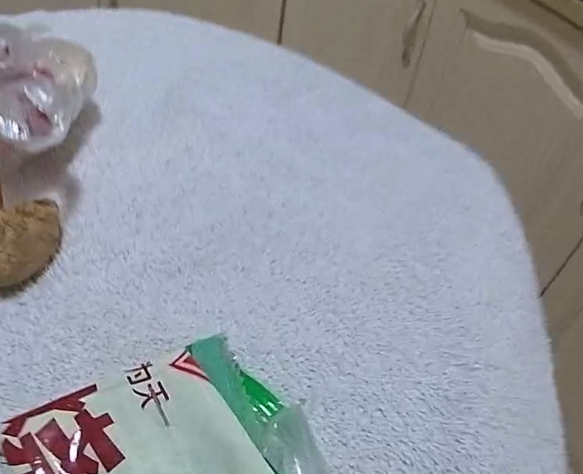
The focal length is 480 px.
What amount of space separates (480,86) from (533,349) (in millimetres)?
709

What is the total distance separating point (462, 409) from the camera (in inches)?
5.15

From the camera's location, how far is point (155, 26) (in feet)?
1.02

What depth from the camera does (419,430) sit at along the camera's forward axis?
125 millimetres

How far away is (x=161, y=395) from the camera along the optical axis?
4.32 inches

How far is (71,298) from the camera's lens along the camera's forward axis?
0.455 feet

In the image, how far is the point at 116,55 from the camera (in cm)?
26.9

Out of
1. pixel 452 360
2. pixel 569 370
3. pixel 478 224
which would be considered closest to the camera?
pixel 452 360

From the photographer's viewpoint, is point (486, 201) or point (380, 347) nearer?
point (380, 347)

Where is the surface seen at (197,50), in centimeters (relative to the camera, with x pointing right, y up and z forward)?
(-5.3, 12.0, 28.5)

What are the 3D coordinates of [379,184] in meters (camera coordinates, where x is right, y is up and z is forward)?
(0.038, 0.023, 0.204)

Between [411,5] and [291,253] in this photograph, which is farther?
[411,5]

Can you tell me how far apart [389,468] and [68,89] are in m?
0.18

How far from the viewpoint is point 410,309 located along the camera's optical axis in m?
0.16

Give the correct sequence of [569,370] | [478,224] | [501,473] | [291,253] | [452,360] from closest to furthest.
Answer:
[501,473]
[452,360]
[291,253]
[478,224]
[569,370]

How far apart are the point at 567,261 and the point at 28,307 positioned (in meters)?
0.78

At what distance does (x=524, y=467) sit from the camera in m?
0.12

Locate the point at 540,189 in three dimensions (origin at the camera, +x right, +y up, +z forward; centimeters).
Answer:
(40.9, 9.6, 71.1)

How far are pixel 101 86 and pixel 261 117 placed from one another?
0.291ft

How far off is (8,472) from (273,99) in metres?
0.21

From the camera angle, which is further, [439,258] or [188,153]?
[188,153]

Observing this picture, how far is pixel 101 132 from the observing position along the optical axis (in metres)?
0.21

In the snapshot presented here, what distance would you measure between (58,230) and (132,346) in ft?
0.17
